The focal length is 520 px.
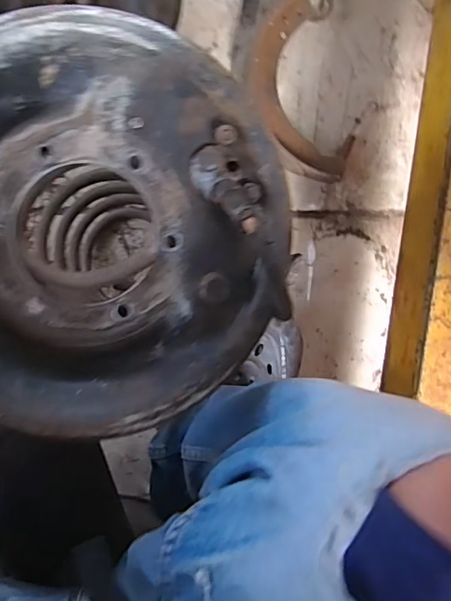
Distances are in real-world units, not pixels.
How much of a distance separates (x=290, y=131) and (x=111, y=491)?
1.452ft

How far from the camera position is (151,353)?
37.0cm

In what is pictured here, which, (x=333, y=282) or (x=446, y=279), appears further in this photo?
(x=333, y=282)

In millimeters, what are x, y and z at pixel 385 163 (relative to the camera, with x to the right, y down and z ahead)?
(199, -176, 670)

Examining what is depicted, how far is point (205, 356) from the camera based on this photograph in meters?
0.358

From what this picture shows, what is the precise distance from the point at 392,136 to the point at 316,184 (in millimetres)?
117

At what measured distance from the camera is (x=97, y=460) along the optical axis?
19.63 inches

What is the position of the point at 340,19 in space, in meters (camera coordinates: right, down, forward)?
(0.139, -0.347, 0.632)

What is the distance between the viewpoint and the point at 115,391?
356mm

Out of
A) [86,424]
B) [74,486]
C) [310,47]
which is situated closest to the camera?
[86,424]

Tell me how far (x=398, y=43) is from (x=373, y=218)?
0.220 meters

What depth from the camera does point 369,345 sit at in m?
0.683

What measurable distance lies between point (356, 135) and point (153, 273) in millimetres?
417

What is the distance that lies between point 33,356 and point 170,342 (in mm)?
95

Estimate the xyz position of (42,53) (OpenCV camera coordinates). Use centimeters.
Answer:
(-11.3, -15.2, 29.6)

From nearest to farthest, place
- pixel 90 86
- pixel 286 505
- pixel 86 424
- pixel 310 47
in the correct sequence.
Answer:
pixel 286 505 < pixel 90 86 < pixel 86 424 < pixel 310 47

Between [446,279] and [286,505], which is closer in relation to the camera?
[286,505]

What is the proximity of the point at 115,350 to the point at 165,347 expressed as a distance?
35 millimetres

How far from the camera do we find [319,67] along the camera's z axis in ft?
2.106

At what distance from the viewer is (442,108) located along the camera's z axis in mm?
519

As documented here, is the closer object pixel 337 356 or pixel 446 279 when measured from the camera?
pixel 446 279

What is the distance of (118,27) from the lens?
29.4 cm

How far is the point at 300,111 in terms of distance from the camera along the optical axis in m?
0.644
